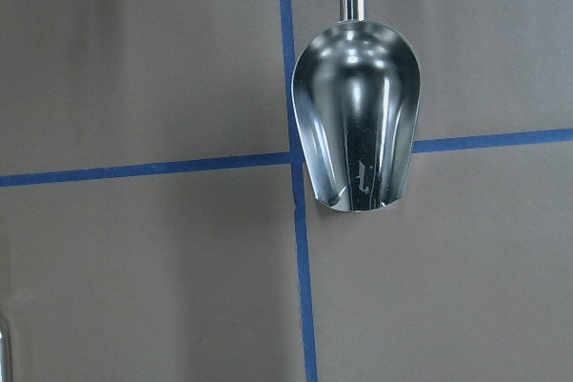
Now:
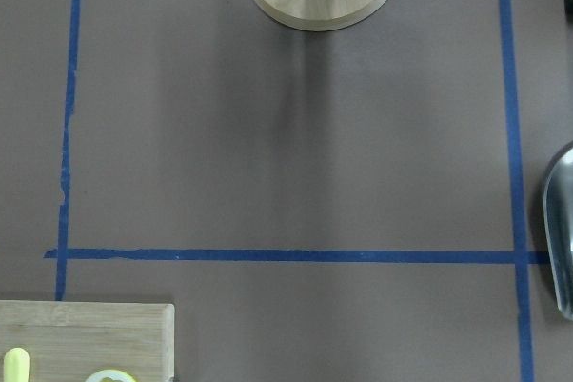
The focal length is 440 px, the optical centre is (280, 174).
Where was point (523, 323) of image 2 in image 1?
[299, 218]
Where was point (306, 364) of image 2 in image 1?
[108, 274]
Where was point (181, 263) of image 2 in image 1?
out of view
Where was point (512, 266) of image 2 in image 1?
[288, 165]
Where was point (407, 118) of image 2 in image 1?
[191, 33]
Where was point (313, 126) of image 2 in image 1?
[105, 47]
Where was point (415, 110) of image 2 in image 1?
[198, 24]
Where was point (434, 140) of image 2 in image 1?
[216, 52]
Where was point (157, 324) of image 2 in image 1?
out of view
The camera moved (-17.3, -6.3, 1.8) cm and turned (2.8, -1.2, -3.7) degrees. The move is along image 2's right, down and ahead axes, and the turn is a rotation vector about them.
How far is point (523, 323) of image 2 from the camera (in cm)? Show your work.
Match in image 1: (299, 218)
Lens distortion: small
With the camera's turn undone = (299, 218) rotated by (-2.8, 1.2, 3.7) degrees = (305, 241)
Shift in x = 305 - 523 = -218 px
Pixels from centre = 305 - 280 = 25 px
Depth = (focal length · move right - pixels from centre · move ahead) / shift = (440 · (-17.3) - 25 · 1.8) / (-218) = (-7612 - 45) / (-218) = -7657 / (-218) = 35.1 cm
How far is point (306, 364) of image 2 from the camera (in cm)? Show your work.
Match in image 1: (108, 274)
Lens distortion: small
With the camera's turn undone = (108, 274) rotated by (-2.8, 1.2, 3.7) degrees = (110, 285)
Shift in x = 110 - 306 = -196 px
Pixels from centre = 110 - 280 = -170 px
Depth = (focal length · move right - pixels from centre · move ahead) / shift = (440 · (-17.3) - (-170) · 1.8) / (-196) = (-7612 - (-306)) / (-196) = -7306 / (-196) = 37.3 cm
